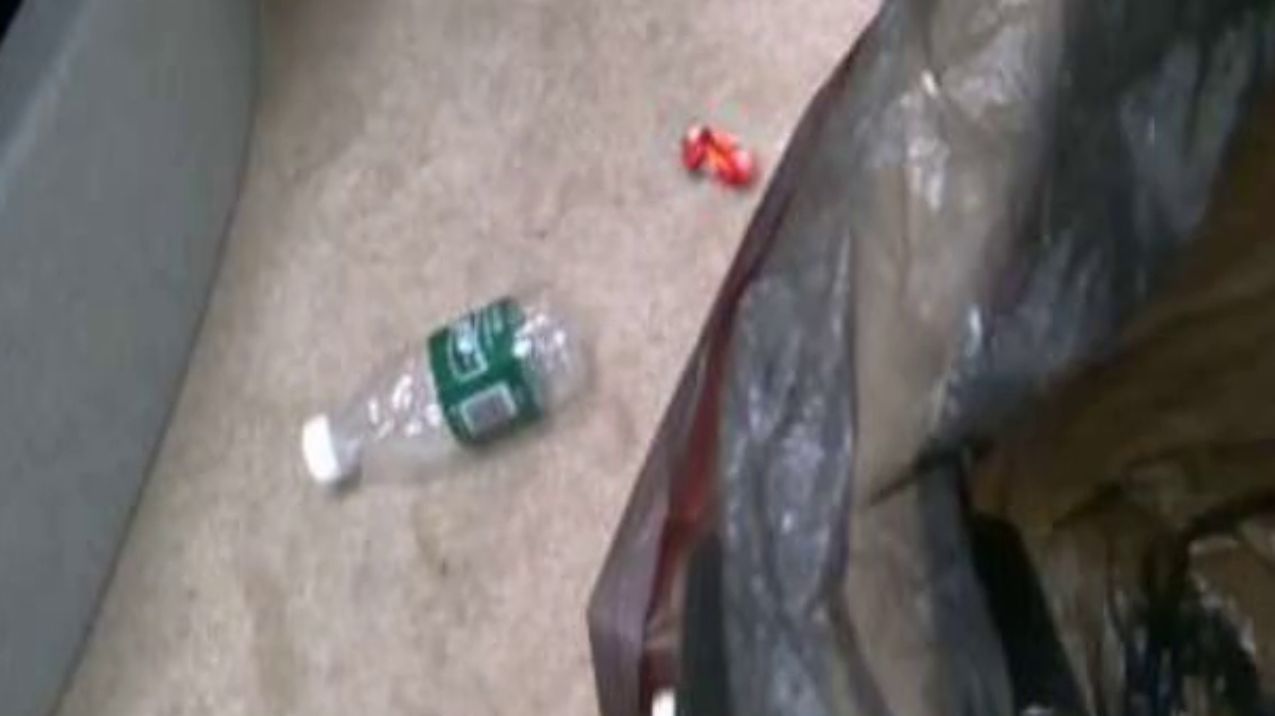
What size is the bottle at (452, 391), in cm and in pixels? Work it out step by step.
Actual size: about 19.0 cm
Edges: (306, 465), (571, 332)
Size in pixels = sqrt((571 - 306)^2 + (465 - 332)^2) = 297 px
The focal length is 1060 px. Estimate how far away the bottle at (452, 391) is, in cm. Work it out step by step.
Distance = focal length * actual size / size in pixels = 1060 * 19.0 / 297 = 67.8 cm
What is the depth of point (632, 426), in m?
0.706
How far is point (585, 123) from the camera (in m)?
0.860
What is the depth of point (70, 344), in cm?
65.7
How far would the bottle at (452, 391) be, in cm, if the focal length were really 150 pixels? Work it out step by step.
Distance = focal length * actual size / size in pixels = 150 * 19.0 / 297 = 9.6 cm
